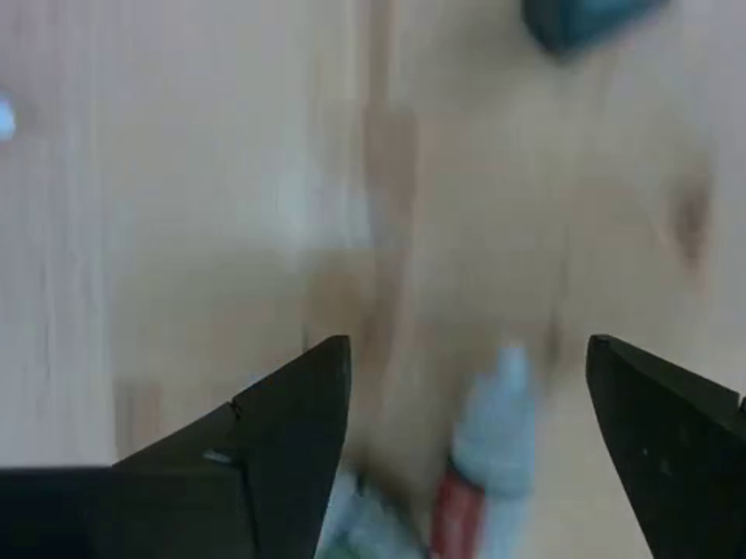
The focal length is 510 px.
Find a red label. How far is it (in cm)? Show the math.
Pixel: (457, 519)
Edge pixels: (434, 514), (482, 521)
Size in pixels = √((482 - 434)² + (521 - 514)²) = 49 px
Physical size ≈ 1.1 cm
Distance from the camera = focal length × physical size / size in pixels = 510 × 1.1 / 49 = 11.4 cm
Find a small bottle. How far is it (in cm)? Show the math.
Pixel: (485, 489)
Edge pixels: (452, 446), (534, 465)
Size in pixels = √((534 - 452)² + (465 - 446)²) = 84 px
Physical size ≈ 2.0 cm
Distance from the camera = focal length × physical size / size in pixels = 510 × 2.0 / 84 = 12.1 cm
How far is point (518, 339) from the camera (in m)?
0.117
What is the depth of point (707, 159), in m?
0.111
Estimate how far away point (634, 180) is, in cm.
11.1
